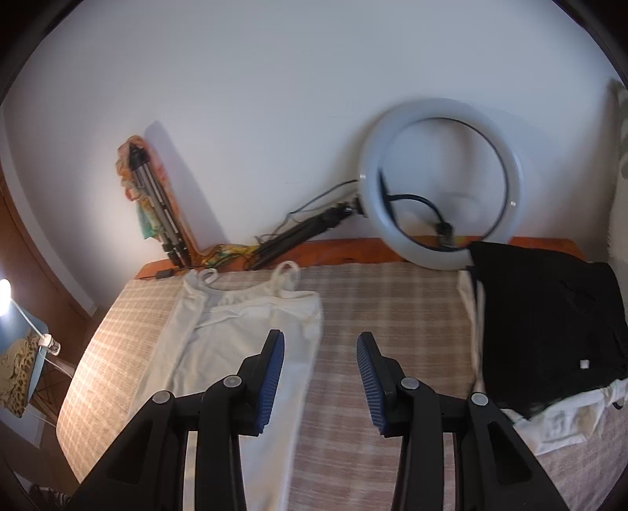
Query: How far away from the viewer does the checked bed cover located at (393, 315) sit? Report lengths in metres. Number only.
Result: 0.302
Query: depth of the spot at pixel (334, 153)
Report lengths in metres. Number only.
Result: 0.344
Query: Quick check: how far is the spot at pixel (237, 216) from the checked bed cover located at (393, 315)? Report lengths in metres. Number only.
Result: 0.361
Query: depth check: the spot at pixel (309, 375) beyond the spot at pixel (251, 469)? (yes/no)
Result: yes
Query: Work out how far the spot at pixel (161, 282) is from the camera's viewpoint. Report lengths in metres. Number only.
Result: 0.516
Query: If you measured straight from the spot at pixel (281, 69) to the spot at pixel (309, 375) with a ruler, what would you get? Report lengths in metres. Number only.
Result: 0.426
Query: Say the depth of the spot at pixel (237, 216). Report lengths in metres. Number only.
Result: 0.472
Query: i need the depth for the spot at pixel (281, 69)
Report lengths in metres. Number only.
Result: 0.259
